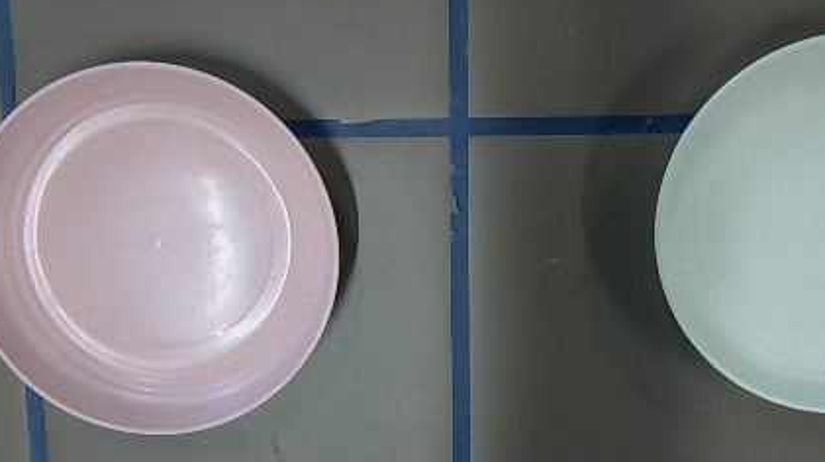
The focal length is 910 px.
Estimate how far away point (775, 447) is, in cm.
51.0
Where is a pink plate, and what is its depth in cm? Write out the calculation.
Pixel: (149, 237)
Opposite edges: (149, 63), (149, 431)
Apparent size = 431 - 63 = 368 px
Actual size ~ 20.0 cm
Depth = focal length * actual size / apparent size = 910 * 20.0 / 368 = 49.5 cm
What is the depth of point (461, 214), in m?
0.494
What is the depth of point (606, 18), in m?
0.476
